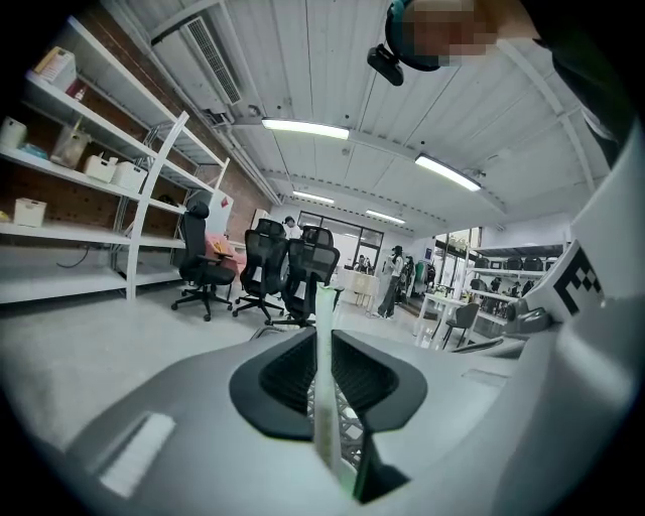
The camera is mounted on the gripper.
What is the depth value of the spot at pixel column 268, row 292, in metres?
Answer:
about 1.608 metres
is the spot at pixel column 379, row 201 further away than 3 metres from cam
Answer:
yep
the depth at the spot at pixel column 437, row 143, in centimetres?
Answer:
about 157.4 centimetres
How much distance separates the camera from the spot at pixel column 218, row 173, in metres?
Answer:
about 2.425 metres
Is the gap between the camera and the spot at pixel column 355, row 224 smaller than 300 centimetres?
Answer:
nope
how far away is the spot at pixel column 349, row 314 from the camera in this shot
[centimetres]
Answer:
about 267.0 centimetres
